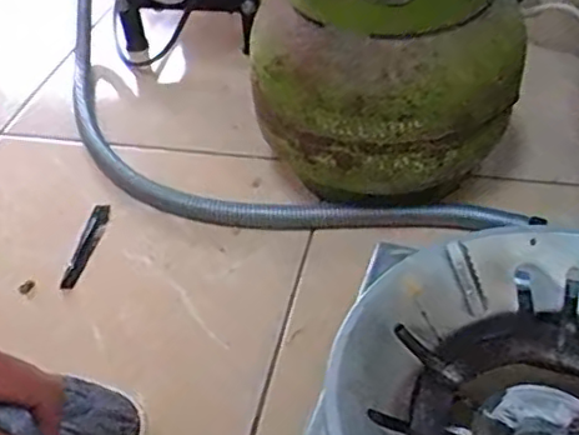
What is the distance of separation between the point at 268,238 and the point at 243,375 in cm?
15.2

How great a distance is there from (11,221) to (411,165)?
0.41 meters

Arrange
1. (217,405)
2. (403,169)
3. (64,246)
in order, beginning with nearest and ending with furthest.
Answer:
(217,405), (403,169), (64,246)

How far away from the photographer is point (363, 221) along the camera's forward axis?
27.23 inches

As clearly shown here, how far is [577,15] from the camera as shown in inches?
33.35

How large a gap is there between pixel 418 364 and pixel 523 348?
0.08 meters

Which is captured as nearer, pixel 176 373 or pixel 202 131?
pixel 176 373

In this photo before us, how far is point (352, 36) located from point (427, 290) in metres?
0.24

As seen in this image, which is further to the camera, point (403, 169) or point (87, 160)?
point (87, 160)

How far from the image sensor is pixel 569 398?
0.43m

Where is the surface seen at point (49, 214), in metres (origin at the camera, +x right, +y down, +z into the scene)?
(-0.250, -0.003, 0.745)

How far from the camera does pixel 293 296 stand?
0.63 meters

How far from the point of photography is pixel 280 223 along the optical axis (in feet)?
2.27

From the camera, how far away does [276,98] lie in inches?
25.41

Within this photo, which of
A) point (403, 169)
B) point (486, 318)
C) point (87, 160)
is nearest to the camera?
point (486, 318)

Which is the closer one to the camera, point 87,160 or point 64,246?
point 64,246

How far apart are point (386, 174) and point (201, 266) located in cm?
19.1

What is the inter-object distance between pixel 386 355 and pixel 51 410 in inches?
8.95

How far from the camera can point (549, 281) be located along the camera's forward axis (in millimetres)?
467

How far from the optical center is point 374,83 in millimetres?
585

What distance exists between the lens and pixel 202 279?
65.8cm

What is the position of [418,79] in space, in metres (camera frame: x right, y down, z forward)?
(0.105, -0.112, 0.582)

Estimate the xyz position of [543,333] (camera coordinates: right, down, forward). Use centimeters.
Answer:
(16.7, 7.6, 46.8)
